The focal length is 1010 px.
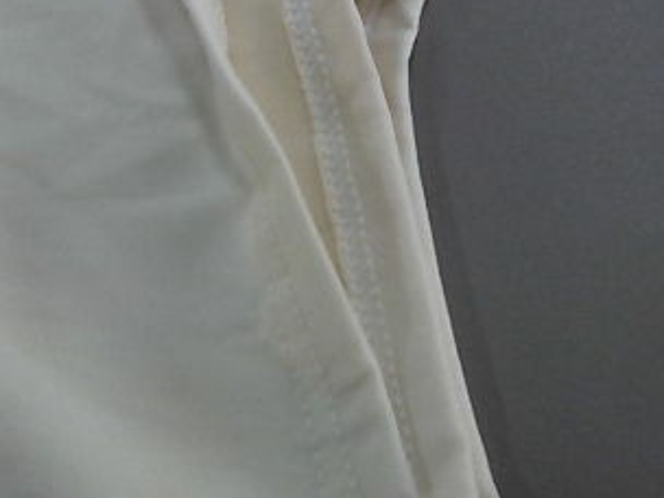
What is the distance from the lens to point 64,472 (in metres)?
0.232

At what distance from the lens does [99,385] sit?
23.7cm

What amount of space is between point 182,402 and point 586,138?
108mm

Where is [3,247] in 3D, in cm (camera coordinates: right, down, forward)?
(-7.8, -0.1, 25.3)

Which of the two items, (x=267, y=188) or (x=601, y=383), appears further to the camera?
(x=267, y=188)

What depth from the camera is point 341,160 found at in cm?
23.8

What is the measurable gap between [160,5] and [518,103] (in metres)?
0.091

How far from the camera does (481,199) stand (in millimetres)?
231

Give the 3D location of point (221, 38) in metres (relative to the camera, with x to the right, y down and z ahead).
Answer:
(-0.026, -0.051, 0.245)

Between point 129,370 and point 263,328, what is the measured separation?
0.103 feet

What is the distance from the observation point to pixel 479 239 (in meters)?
0.228

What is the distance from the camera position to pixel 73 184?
254mm

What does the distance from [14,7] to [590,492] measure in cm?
18.3

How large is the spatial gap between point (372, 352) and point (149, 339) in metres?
0.051

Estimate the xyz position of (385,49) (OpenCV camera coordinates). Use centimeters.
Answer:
(1.3, -4.9, 24.5)

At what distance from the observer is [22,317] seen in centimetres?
24.6

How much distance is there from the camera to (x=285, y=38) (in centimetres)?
24.3

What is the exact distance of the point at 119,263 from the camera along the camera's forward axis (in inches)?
9.63

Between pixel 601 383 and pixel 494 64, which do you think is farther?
pixel 494 64

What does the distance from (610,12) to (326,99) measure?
72mm
